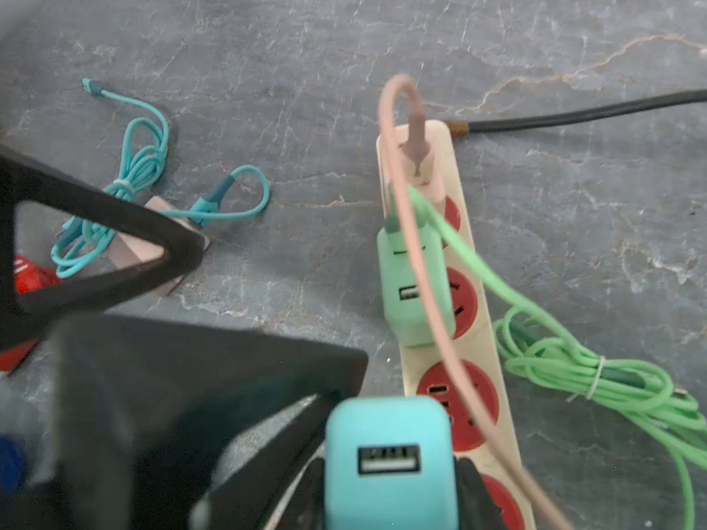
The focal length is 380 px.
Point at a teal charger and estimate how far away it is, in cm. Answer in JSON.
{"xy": [389, 481], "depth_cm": 7.3}
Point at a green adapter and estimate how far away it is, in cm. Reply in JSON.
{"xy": [404, 311], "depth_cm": 14.2}
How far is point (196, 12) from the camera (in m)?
0.357
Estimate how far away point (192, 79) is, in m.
0.322
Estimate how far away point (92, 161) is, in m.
0.301
